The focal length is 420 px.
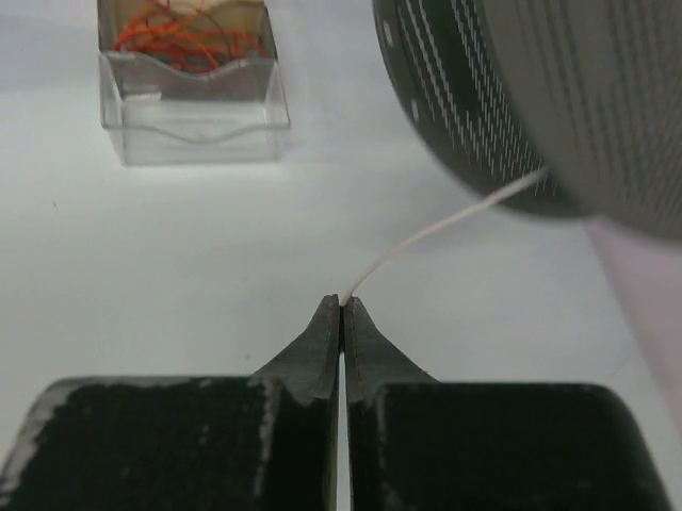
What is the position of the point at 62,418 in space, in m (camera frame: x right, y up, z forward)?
(-0.022, -0.013, 0.033)

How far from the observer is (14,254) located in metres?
0.34

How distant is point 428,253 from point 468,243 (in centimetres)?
5.6

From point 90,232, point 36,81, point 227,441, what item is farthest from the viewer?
point 36,81

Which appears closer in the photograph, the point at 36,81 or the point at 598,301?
the point at 36,81

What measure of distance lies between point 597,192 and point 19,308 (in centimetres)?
40.1

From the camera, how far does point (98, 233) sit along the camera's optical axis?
0.37 metres

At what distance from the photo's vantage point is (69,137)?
1.299ft

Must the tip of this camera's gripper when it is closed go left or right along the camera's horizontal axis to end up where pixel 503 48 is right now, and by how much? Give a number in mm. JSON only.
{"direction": "right", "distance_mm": 40}

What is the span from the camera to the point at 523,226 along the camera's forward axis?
518 mm

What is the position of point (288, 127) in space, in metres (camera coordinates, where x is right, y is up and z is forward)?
(-0.055, 0.124, 0.394)

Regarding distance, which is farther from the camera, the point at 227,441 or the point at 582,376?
the point at 582,376

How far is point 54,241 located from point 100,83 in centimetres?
14.2

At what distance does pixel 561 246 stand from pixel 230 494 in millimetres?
568

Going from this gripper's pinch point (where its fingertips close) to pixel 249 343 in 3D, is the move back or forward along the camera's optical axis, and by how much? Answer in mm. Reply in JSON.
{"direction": "forward", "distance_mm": 222}

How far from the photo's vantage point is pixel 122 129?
1.139 feet

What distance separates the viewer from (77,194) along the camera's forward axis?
0.38 m

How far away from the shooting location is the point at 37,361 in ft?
1.05

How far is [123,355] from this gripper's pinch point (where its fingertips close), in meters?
0.27

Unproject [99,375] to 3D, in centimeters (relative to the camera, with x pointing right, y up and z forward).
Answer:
(-19.7, -9.4, 32.9)

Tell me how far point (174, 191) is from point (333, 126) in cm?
19.7

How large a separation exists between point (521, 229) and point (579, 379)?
0.18 meters

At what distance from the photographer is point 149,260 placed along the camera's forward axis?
0.37m

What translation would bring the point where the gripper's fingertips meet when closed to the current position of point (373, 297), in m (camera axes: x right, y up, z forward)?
(0.029, -0.023, 0.274)

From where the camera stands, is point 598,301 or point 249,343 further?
point 598,301

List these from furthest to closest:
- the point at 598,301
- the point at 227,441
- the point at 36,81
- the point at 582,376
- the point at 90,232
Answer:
1. the point at 598,301
2. the point at 582,376
3. the point at 36,81
4. the point at 90,232
5. the point at 227,441

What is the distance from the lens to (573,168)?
4.61 inches
